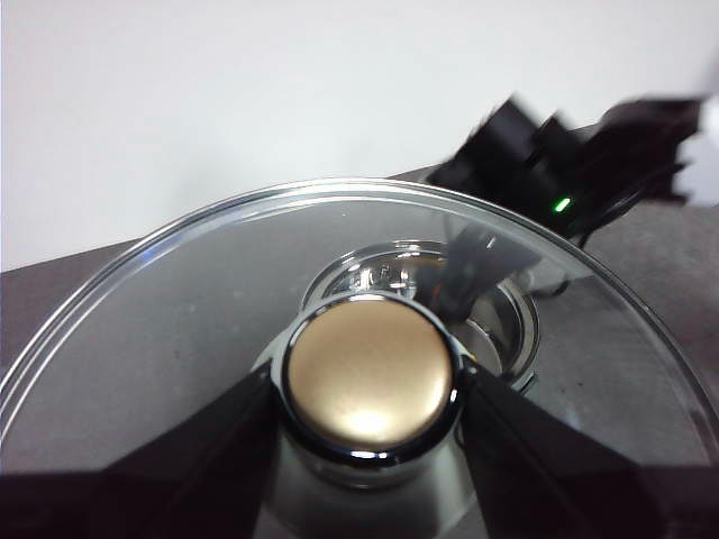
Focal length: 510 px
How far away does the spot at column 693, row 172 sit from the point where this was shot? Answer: Roughly 12.7 inches.
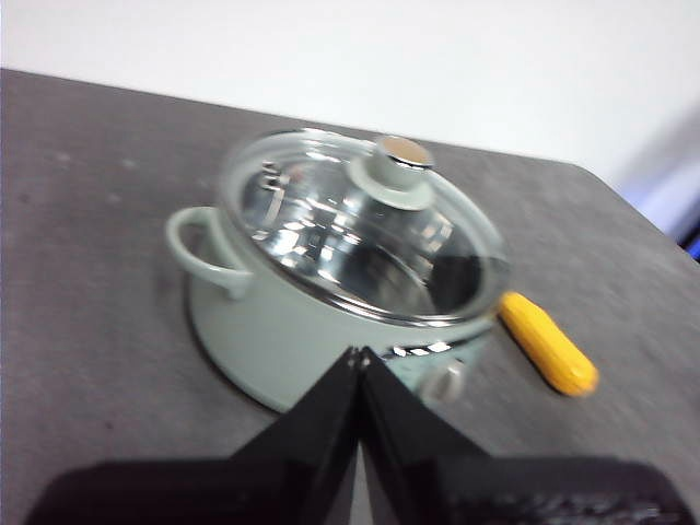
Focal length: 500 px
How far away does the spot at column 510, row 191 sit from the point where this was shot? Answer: Roughly 34.2 inches.
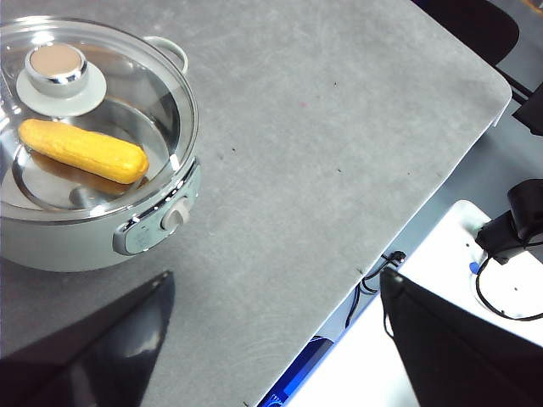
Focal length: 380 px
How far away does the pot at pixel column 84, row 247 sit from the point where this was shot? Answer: Roughly 13.9 inches.
